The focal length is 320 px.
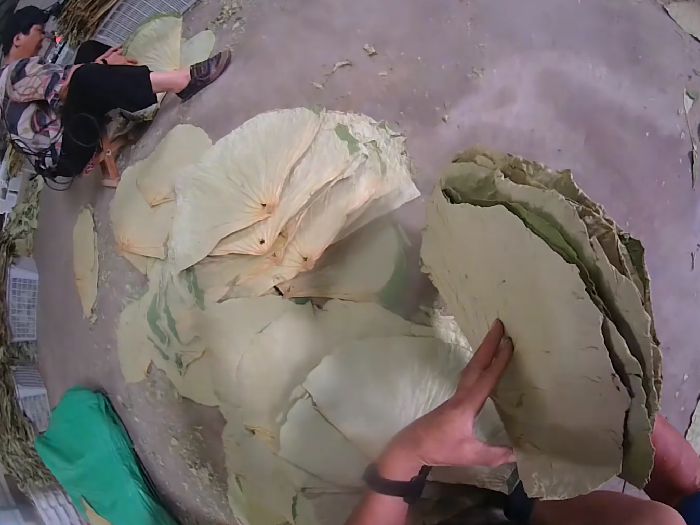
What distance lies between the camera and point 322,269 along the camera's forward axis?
2.165 feet

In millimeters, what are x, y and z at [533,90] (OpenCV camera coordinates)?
(364, -350, 501)

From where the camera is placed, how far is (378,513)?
10.47 inches

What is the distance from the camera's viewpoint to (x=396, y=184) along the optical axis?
0.569 m

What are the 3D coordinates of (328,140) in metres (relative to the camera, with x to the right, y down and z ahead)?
(-0.046, -0.233, 0.583)

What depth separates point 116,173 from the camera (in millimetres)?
1042

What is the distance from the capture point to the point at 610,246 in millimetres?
154

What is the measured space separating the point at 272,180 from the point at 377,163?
203 mm

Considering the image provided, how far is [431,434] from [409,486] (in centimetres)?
7.9

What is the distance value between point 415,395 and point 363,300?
0.203 metres

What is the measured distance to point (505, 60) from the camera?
52.6 cm

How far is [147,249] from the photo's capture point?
0.896 meters

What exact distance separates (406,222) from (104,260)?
134.2cm

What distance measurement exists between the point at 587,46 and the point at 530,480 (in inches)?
31.67

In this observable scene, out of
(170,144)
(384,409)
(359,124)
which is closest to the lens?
(384,409)

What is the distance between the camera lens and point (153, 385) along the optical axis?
0.913 m

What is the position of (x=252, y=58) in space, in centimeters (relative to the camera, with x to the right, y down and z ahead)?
(-32.0, -61.8, 80.8)

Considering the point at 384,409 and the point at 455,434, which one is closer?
the point at 455,434

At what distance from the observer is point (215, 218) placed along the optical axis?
615 millimetres

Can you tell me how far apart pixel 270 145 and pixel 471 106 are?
42.2cm

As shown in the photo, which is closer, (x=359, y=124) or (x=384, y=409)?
(x=384, y=409)

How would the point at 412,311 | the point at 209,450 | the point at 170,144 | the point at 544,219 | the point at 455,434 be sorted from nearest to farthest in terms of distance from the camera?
the point at 544,219
the point at 455,434
the point at 412,311
the point at 209,450
the point at 170,144
